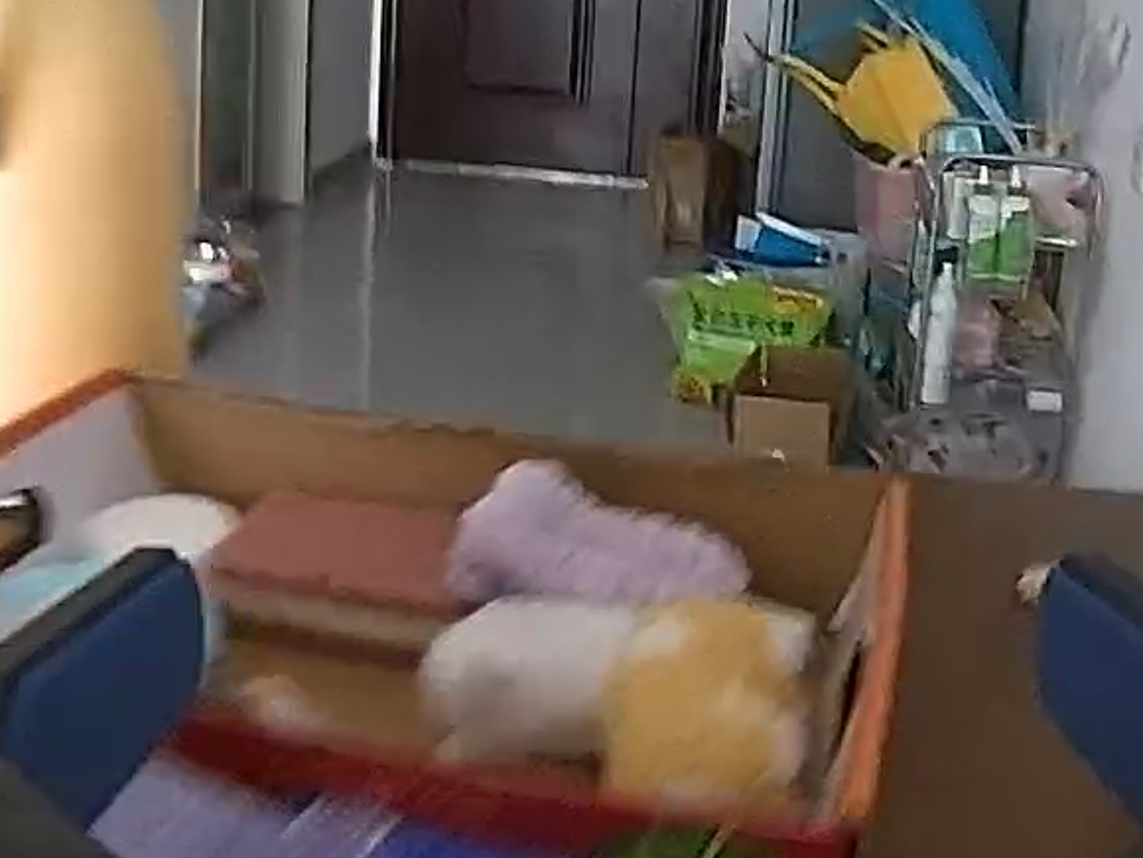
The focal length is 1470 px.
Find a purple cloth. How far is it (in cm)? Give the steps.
Pixel: (594, 539)
Edges: (453, 535), (711, 532)
Span in pixels = sqrt((711 - 453)^2 + (535 - 532)^2) = 258 px
Real span: about 9.0 cm
Distance from the camera = focal length * real span / span in pixels = 1470 * 9.0 / 258 = 51.3 cm
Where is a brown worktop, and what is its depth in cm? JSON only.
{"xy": [1000, 622], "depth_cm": 56.1}
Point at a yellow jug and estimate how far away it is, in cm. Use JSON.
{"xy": [28, 144], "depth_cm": 55.7}
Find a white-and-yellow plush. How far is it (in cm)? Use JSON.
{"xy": [633, 679], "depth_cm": 41.4}
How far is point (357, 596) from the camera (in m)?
0.49
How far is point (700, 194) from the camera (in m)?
4.09
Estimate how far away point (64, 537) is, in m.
0.52
